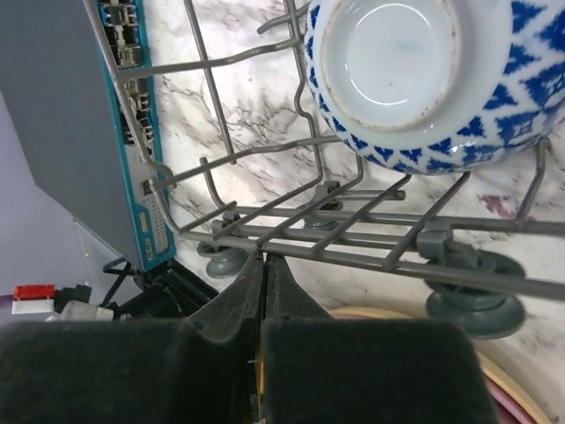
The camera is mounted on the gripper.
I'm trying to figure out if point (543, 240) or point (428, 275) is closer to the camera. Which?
Point (428, 275) is nearer.
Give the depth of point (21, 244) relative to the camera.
Estimated at 22 inches.
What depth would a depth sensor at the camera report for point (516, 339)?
7 inches.
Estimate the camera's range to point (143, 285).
18 inches or so.
